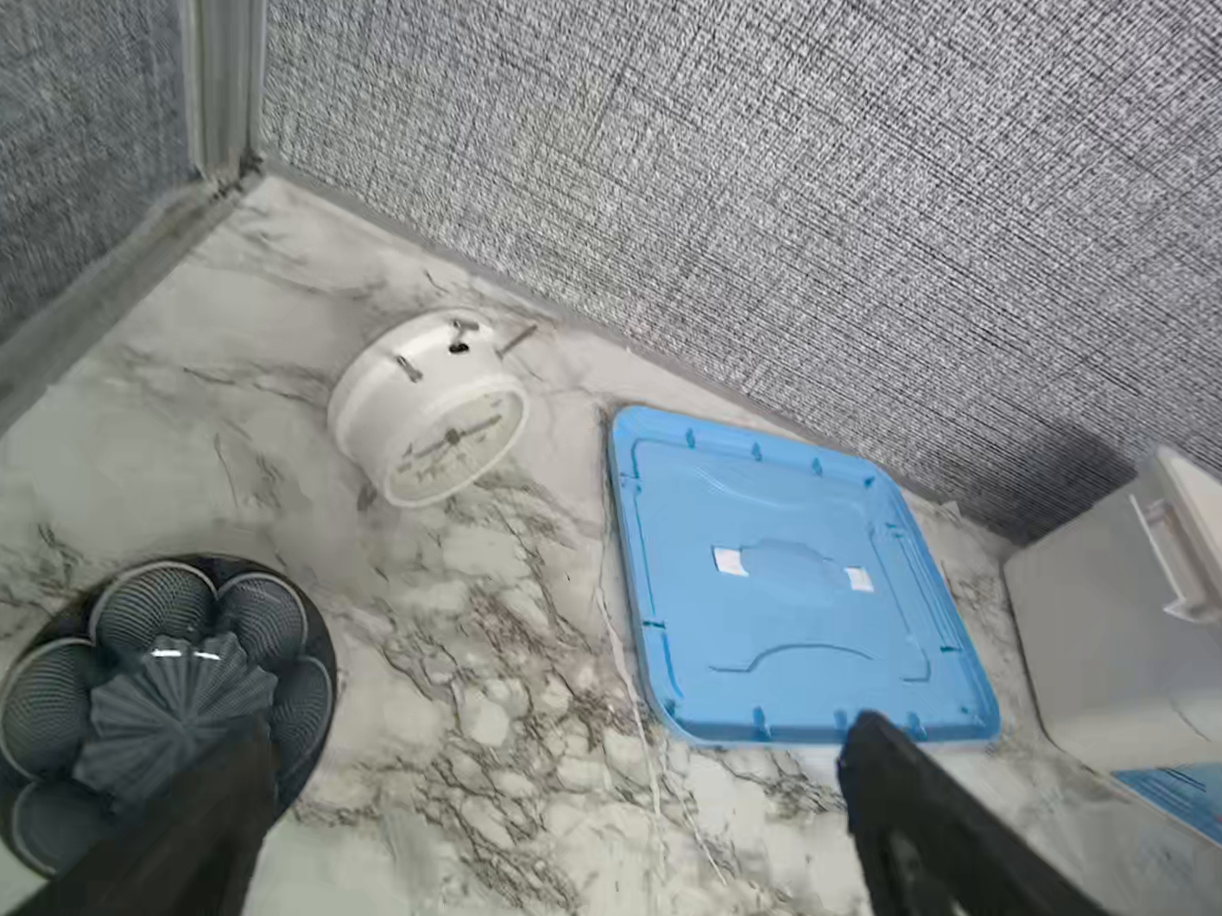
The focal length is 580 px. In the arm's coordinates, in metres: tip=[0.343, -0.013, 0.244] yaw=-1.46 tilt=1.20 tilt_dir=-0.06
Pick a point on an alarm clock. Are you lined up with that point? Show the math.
Alarm clock: at (428, 406)
Where the gripper would land if lowered straight down: (332, 872)
Gap right in the image ≈ -0.007 m (as if seen from straight overhead; perspective puts the point's pixel right of the landing spot)
Gap up in the image ≈ 0.173 m
Image right, in the arm's axes = (cos(yaw), sin(yaw)) = (cos(-1.46), sin(-1.46)) = (0.111, -0.994)
Image up, in the arm's axes = (-sin(yaw), cos(yaw)) = (0.994, 0.111)
Move = gap right × image right + gap up × image up = -0.007 × (0.111, -0.994) + 0.173 × (0.994, 0.111) = (0.171, 0.026) m
Target = tip + move = (0.343, -0.013) + (0.171, 0.026) = (0.514, 0.013) m
Distance to move = √(0.171² + 0.026²) = 0.173 m
Lined up (within 0.02 m)? 0.173 ≥ 0.02, so no
